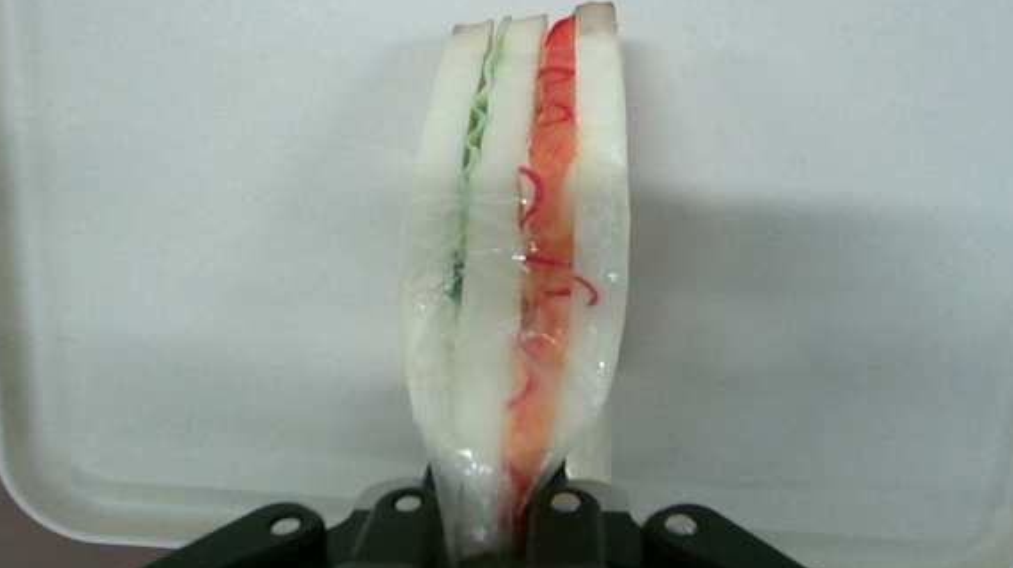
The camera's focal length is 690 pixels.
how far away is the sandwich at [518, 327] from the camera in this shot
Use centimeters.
I'd say 14 cm.
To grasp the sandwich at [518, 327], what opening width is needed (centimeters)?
That'd be about 5 cm.
